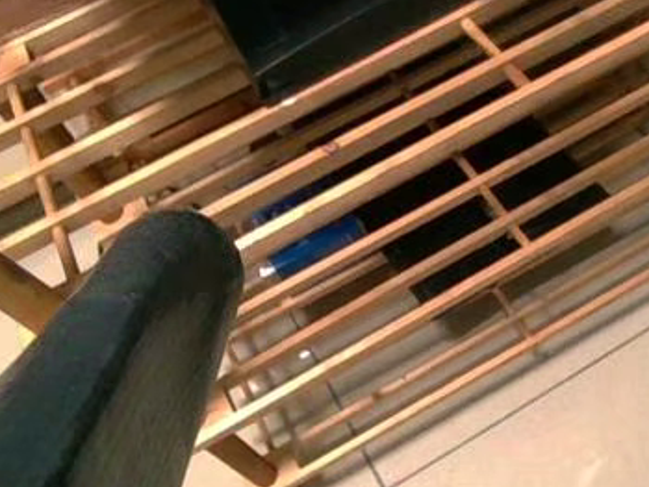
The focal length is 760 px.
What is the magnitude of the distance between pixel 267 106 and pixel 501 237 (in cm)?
31.9

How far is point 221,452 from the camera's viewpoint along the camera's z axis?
0.675 meters

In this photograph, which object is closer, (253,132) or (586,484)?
(253,132)

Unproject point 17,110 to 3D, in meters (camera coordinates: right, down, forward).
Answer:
(-0.231, -0.102, 0.597)

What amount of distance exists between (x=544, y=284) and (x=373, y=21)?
0.473m

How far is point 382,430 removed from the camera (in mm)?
745

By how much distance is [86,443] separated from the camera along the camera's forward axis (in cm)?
6.4

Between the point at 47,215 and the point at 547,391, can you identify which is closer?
the point at 47,215

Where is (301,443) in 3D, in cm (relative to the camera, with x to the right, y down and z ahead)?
(-2.1, 19.6, 76.2)

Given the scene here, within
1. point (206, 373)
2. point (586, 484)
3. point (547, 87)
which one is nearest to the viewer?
point (206, 373)

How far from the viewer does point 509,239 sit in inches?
26.45

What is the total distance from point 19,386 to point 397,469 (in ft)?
2.481

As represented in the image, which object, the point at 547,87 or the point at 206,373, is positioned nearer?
the point at 206,373

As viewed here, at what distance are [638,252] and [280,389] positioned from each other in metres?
0.408

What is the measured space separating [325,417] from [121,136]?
1.385ft

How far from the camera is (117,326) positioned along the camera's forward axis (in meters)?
0.072

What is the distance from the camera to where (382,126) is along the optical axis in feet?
1.403

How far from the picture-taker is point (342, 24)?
404mm

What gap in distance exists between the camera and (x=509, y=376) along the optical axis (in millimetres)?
790

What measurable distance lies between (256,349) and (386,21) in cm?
45.6

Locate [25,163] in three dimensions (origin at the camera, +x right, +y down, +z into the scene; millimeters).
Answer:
(-352, -96, 937)

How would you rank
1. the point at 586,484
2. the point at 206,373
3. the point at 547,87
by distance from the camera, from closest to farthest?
the point at 206,373, the point at 547,87, the point at 586,484

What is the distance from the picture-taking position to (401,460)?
78.6cm
